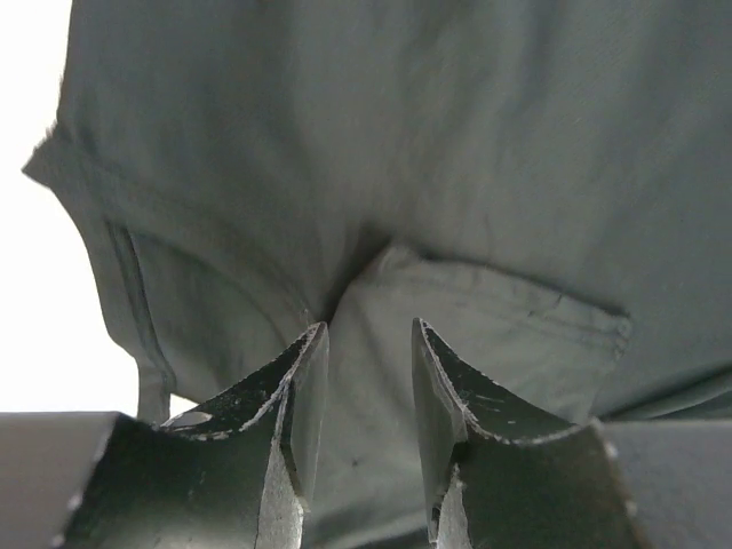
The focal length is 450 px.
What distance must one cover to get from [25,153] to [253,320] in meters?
0.080

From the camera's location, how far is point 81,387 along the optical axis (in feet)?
0.499

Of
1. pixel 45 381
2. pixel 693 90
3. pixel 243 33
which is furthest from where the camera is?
pixel 693 90

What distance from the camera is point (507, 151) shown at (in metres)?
0.162

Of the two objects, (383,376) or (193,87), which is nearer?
(193,87)

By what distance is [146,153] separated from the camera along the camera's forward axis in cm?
13.0

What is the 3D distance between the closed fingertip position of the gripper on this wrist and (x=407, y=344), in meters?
0.036

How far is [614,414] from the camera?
0.234 metres

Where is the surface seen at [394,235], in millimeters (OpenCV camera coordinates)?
(8, -14, 157)

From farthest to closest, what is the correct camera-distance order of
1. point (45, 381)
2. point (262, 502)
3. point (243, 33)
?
1. point (45, 381)
2. point (243, 33)
3. point (262, 502)

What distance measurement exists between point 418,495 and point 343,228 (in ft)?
0.495

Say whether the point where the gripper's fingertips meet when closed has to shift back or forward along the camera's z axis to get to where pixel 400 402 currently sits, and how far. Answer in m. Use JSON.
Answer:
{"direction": "forward", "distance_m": 0.039}

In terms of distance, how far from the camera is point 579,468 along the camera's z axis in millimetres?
36

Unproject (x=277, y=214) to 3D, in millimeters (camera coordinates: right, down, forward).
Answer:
(-30, -20, 142)

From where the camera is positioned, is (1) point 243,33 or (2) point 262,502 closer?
(2) point 262,502

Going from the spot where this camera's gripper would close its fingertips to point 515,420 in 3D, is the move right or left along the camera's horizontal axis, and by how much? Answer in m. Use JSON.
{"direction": "right", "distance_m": 0.025}

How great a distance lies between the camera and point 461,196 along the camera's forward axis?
162 millimetres

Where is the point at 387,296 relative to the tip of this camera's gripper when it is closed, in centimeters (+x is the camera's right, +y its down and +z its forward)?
(0.7, -1.1, 1.8)

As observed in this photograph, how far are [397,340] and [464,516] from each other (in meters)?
0.112

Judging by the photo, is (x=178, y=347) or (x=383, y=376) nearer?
(x=178, y=347)

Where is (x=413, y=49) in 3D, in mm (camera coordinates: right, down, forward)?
(13, -71, 139)

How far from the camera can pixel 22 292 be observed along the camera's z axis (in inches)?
5.30

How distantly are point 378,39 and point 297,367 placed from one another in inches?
3.95

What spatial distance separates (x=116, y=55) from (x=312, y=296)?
3.55 inches

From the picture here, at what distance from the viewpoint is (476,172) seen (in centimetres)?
16.1

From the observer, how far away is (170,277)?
14.0cm

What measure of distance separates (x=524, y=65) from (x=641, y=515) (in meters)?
0.154
